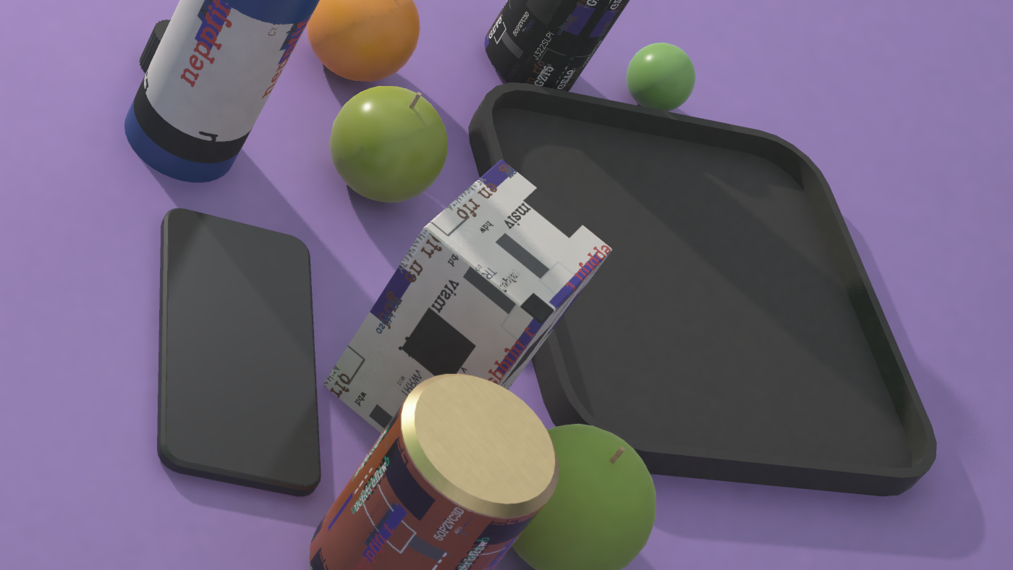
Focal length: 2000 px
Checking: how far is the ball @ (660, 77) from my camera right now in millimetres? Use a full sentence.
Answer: Seen from the camera, the ball @ (660, 77) lies at a depth of 1221mm.
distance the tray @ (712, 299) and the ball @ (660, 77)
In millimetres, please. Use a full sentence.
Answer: The vector from the tray @ (712, 299) to the ball @ (660, 77) has a length of 154mm.
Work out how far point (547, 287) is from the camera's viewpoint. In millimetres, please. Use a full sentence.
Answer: In this image, the depth of point (547, 287) is roughly 909mm.
